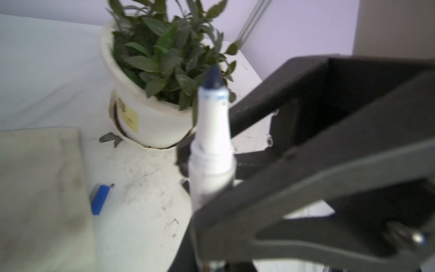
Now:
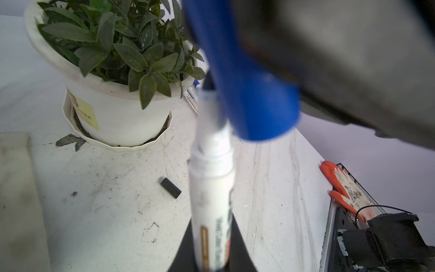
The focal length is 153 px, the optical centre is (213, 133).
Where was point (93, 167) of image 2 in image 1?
[127, 164]
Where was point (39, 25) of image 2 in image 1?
[111, 50]
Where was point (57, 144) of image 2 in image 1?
[100, 140]
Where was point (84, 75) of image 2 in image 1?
[148, 97]
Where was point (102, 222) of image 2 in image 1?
[133, 213]
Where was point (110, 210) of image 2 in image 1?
[140, 204]
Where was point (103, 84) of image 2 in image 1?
[157, 102]
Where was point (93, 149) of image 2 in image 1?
[128, 147]
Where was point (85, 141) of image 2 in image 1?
[121, 140]
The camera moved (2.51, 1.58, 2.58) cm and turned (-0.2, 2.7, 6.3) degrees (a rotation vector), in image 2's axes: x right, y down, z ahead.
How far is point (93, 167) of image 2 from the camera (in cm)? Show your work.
In image 1: (127, 164)
Lens distortion: small
Without the rotation = (127, 164) rotated by (0.2, -2.7, -6.3) degrees = (121, 174)
Shift in x = 121 − 93 = 28 px
Pixels from centre = 121 − 213 = -92 px
Depth = (focal length × move right − pixels from centre × move ahead) ÷ shift = (153 × 2.51 − (-92) × 2.58) ÷ 28 = (384.03 − (-237.36)) ÷ 28 = 621.39 ÷ 28 = 22.2 cm
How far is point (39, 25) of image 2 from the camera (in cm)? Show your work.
In image 1: (111, 50)
Lens distortion: small, but non-square pixels can throw off triangulation
Depth ≈ 12.9 cm
